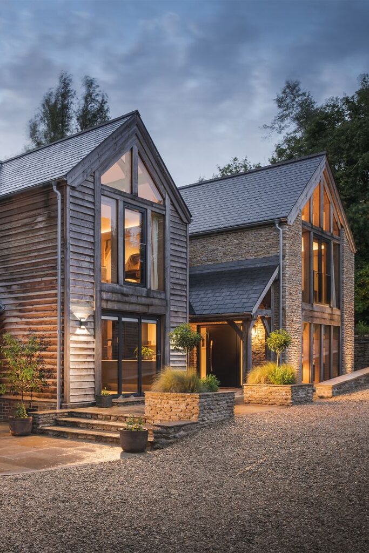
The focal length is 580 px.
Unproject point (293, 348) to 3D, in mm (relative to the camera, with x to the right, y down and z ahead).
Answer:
(3667, 2405, 19453)

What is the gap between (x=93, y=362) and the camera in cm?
1337

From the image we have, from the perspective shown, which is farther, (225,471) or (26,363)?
(26,363)

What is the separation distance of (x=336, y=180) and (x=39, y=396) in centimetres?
2149

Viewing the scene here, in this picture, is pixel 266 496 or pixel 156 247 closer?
pixel 266 496

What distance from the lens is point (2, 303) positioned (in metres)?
14.2

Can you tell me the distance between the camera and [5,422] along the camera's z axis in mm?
13773

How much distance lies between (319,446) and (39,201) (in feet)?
27.5

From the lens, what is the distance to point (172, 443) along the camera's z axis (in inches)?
393

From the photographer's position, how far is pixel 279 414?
41.5ft

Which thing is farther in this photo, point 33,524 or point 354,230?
point 354,230

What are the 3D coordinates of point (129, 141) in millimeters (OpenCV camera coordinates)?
(-1444, -3532, 15172)

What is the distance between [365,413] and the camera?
12805 millimetres

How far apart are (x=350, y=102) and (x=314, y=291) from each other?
616 inches

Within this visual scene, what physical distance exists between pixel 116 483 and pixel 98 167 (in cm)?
869

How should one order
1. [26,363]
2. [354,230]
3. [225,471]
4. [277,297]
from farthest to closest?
[354,230] > [277,297] > [26,363] > [225,471]

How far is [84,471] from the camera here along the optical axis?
788 cm

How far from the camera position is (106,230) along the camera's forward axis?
14359 millimetres

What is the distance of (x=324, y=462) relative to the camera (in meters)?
8.14

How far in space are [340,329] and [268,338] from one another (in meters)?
7.80

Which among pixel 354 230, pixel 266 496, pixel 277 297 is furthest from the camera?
pixel 354 230

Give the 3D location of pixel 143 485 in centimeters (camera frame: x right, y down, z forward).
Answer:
(-50, 259, 717)

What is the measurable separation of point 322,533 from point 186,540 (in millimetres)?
1251
